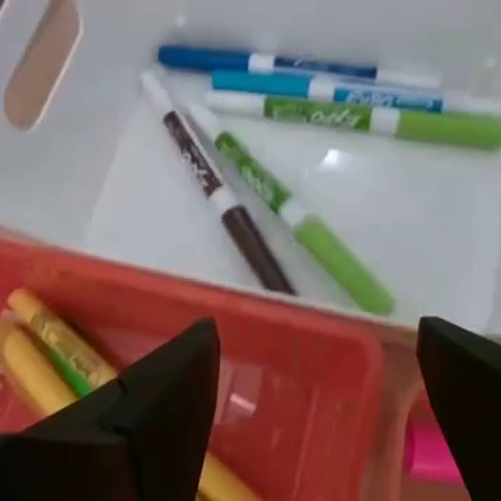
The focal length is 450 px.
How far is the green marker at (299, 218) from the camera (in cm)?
20.5
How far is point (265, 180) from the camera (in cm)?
19.9
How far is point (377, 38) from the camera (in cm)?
19.7
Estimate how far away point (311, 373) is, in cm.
16.4
